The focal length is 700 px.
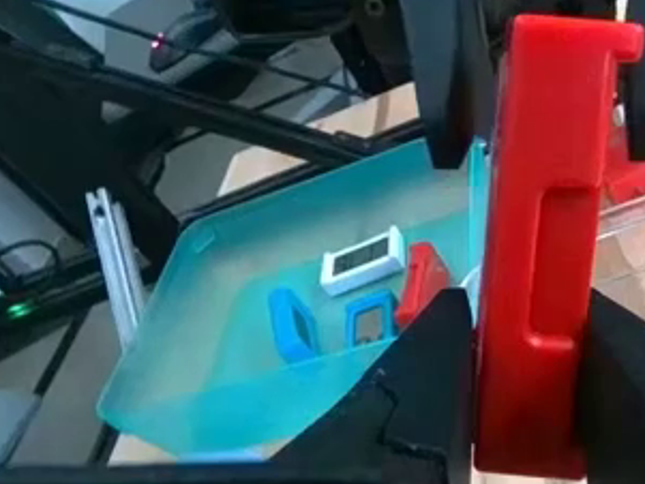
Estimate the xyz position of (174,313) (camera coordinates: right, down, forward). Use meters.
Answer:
(-0.105, 0.052, 0.552)

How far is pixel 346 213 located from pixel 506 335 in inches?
18.93

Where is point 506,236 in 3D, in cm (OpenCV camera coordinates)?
(2.3, -0.1, 8.4)

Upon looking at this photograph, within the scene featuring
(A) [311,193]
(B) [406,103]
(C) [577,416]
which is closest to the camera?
(C) [577,416]

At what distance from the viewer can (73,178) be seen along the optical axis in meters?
0.63

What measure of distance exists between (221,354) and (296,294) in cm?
7.1

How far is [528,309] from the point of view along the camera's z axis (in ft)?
0.28

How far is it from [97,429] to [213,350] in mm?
126

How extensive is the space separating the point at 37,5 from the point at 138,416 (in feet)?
1.14

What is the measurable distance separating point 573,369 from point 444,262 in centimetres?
40.1

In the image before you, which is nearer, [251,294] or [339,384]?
[339,384]

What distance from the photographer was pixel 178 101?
57.6cm

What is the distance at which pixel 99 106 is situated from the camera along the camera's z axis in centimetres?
62.1

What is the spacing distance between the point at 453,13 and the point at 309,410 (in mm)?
343

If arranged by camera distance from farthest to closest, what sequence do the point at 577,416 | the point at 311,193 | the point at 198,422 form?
the point at 311,193, the point at 198,422, the point at 577,416

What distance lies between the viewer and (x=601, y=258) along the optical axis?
41.4 cm

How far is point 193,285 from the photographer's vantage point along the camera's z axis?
583 mm

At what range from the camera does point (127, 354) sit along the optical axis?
504 mm

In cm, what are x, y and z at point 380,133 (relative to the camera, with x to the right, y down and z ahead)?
(5.5, -10.1, 65.0)

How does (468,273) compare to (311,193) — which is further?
(311,193)

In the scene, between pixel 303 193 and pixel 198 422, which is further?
pixel 303 193

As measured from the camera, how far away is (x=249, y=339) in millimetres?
551

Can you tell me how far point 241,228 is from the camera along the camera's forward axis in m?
0.60
